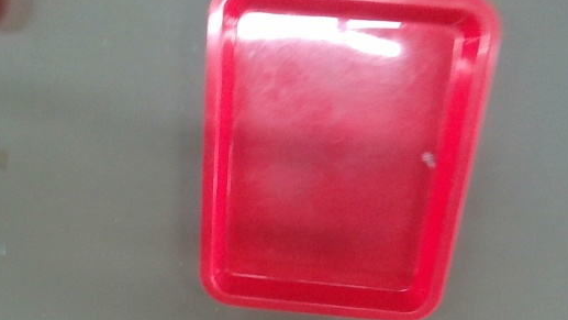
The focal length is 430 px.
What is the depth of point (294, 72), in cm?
42.5
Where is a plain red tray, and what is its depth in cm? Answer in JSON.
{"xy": [346, 88], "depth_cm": 42.7}
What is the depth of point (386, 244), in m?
0.472
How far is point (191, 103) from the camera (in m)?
0.442
